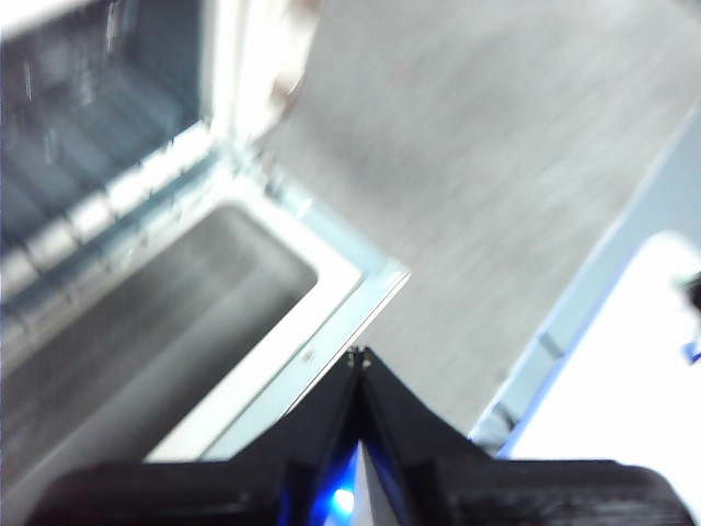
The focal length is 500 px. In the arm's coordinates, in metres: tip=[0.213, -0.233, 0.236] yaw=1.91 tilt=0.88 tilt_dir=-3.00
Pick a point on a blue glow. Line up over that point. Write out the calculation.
Blue glow: at (342, 503)
Spot straight below the gripper: (282, 476)
Error right in the image ≈ -0.007 m (measured in the arm's xy plane; from this camera angle, the point appears right of the landing spot)
Error up in the image ≈ -0.027 m
Image right, in the arm's axes = (cos(yaw), sin(yaw)) = (cos(1.91), sin(1.91)) = (-0.333, 0.943)
Image up, in the arm's axes = (-sin(yaw), cos(yaw)) = (-0.943, -0.333)
Move = error right · image right + error up · image up = -0.007 · (-0.333, 0.943) + (-0.027) · (-0.943, -0.333) = (0.028, 0.002) m
Target = tip + move = (0.213, -0.233) + (0.028, 0.002) = (0.241, -0.231) m
Length of the move = √(0.028² + 0.002²) = 0.028 m
Lined up to begin with (within 0.02 m)? 0.028 ≥ 0.02, so no
